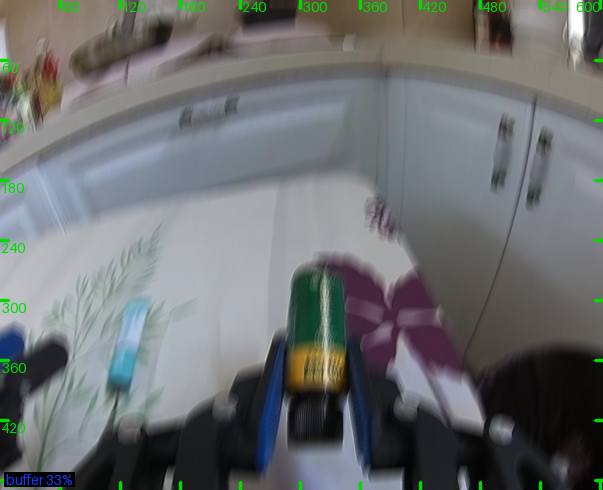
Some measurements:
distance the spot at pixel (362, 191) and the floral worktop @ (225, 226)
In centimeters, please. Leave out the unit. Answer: 15.3
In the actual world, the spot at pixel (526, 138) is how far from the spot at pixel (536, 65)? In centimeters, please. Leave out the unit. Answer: 12.3
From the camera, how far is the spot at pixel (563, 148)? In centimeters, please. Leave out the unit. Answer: 31.2
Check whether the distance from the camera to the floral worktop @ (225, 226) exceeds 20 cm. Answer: Yep
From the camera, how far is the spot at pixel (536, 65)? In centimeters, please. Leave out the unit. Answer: 28.4
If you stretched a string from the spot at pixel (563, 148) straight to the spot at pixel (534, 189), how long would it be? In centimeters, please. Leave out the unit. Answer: 8.5
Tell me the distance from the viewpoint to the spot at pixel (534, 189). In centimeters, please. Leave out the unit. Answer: 37.5
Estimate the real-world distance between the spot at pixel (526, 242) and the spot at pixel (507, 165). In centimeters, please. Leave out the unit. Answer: 13.3
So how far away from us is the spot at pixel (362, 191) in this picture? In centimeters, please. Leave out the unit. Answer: 34.1
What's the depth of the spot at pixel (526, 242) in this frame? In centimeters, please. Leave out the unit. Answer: 42.9
